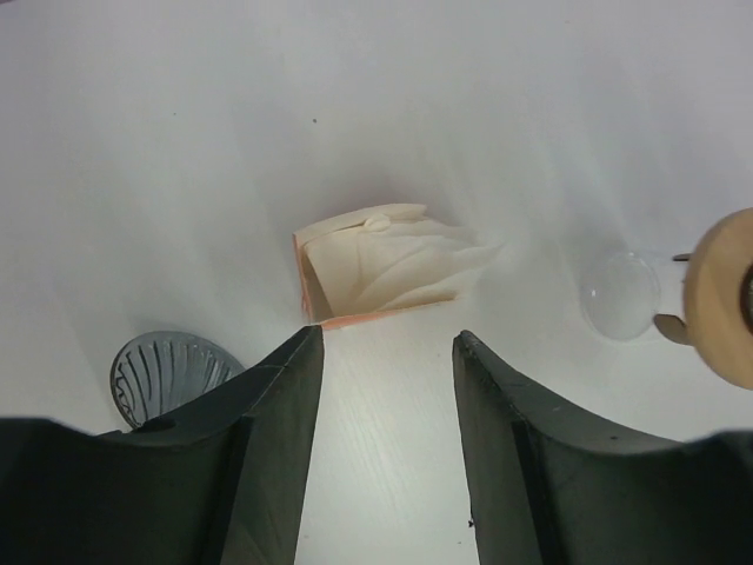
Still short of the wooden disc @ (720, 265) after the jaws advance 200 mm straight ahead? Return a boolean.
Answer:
false
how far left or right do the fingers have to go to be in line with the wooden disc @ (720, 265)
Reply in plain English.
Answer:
The lateral shift required before the jaws line up with the wooden disc @ (720, 265) is 20.5 cm to the right.
